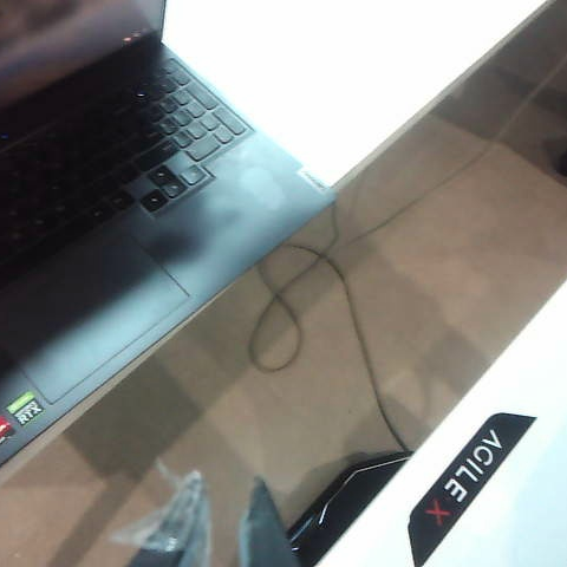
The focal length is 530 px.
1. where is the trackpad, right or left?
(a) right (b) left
(b) left
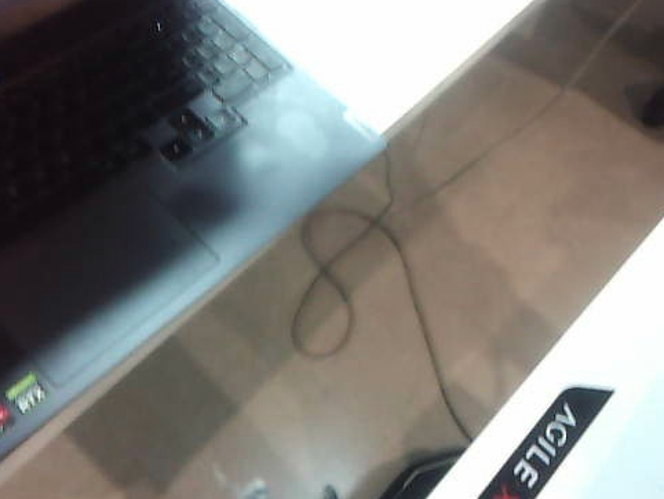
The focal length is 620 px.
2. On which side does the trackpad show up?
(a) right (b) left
(b) left
